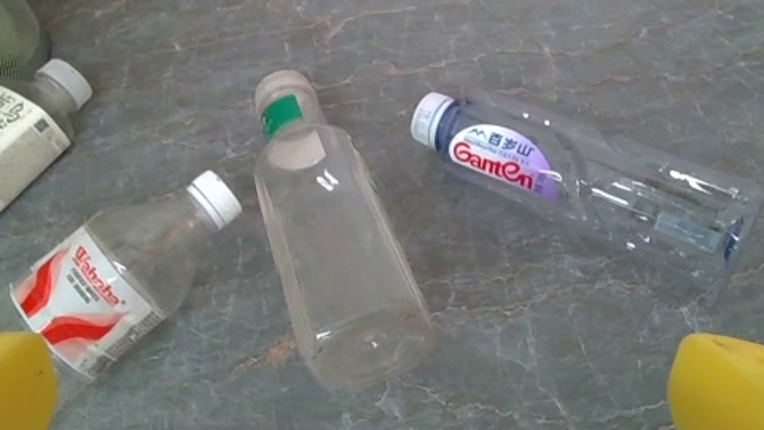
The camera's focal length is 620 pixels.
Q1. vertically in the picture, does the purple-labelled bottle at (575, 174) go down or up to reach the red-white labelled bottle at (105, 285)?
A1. Down

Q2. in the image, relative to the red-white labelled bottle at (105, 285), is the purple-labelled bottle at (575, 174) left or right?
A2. Right

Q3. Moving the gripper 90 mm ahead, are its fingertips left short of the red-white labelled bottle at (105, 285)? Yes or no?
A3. Yes

